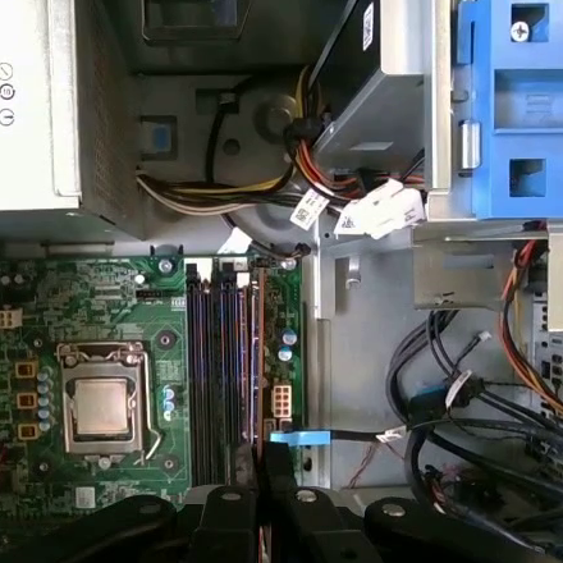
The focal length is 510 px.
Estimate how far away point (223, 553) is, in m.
0.087
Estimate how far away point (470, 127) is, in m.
0.148
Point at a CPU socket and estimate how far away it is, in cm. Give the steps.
Position in the image: (105, 376)
Endpoints: (104, 342), (113, 453)
Size in pixels = √((113 - 104)² + (453 - 342)²) = 111 px
Physical size ≈ 6.6 cm
Depth = focal length × physical size / size in pixels = 510 × 6.6 / 111 = 30.3 cm
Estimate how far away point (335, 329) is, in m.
0.317
